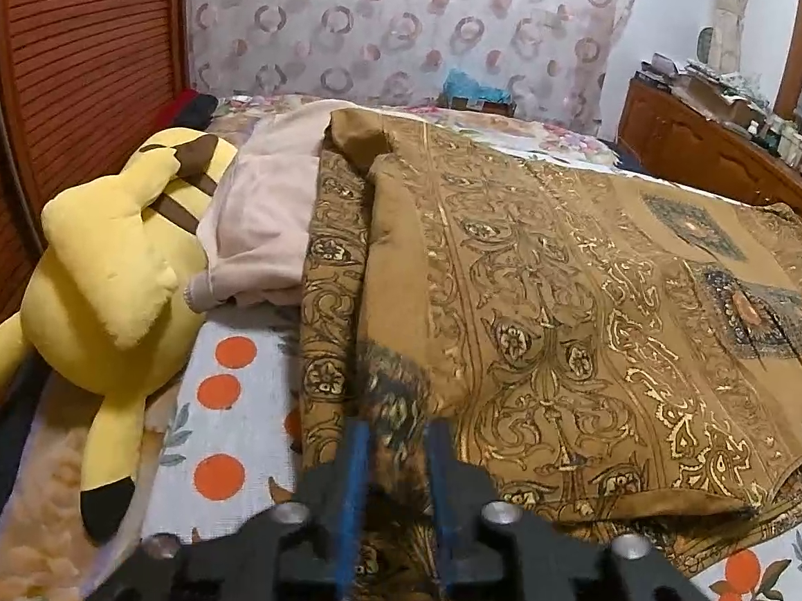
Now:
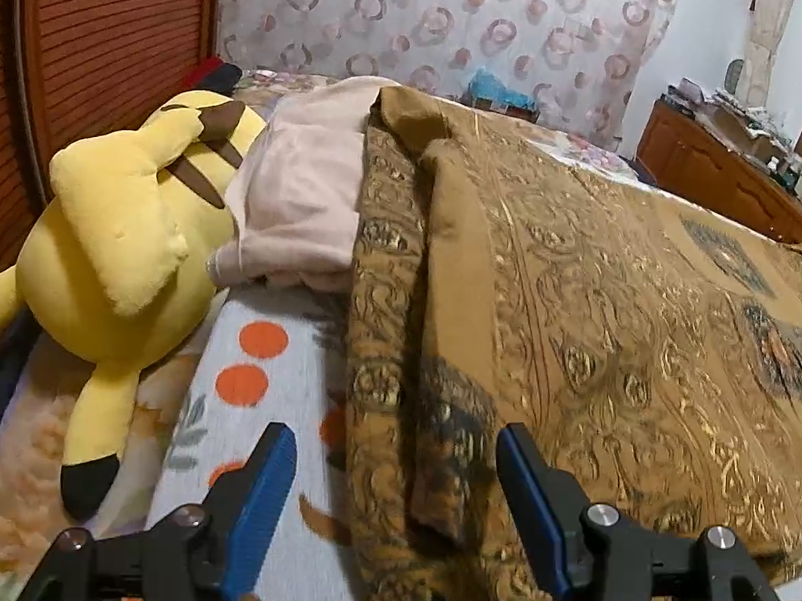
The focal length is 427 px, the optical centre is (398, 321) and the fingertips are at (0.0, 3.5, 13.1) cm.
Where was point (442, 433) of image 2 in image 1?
[372, 400]
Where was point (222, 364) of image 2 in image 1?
[202, 376]
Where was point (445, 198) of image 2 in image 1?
[382, 209]
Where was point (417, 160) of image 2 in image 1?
[366, 176]
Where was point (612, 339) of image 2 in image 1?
[548, 316]
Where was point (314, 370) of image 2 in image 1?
[279, 374]
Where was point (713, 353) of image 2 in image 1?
[669, 321]
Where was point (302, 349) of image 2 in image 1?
[268, 357]
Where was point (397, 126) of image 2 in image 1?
[346, 146]
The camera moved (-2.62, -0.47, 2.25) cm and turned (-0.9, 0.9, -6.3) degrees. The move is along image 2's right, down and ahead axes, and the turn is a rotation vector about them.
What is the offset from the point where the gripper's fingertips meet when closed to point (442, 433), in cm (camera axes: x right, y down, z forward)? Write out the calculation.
Match in image 1: (372, 400)
Lens distortion: small
Without the rotation = (372, 400) rotated by (0.9, -0.9, 6.3) degrees = (357, 390)
Shift in x = 357 - 442 = -85 px
Pixels from centre = 357 - 398 = -41 px
Depth = (focal length · move right - pixels from centre · move ahead) / shift = (427 · (-2.62) - (-41) · 2.25) / (-85) = (-1118.74 - (-92.25)) / (-85) = -1026.49 / (-85) = 12.1 cm
Right of the camera = (x - centre x) · depth / focal length = (442 - 398) · 12.1 / 427 = 1.2 cm
Down from the camera = (y - centre y) · depth / focal length = (433 - 321) · 12.1 / 427 = 3.2 cm
From the fingertips = (right, down, depth) - fingertips = (1.2, 3.2, 12.1) - (0.0, 3.5, 13.1) = (1.2, -0.3, -1.0) cm
Is that point where the fingertips would close? yes
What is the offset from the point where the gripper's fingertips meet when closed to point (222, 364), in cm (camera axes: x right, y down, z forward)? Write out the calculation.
Match in image 1: (202, 376)
Lens distortion: too large to triangulate
Depth by eye ≈ 15.5 cm
Right of the camera ≈ -6.8 cm
Down from the camera ≈ 1.7 cm
From the fingertips = (right, down, depth) - fingertips = (-6.8, 1.7, 15.5) - (0.0, 3.5, 13.1) = (-6.8, -1.8, 2.4) cm
Is that point where the fingertips would close? no
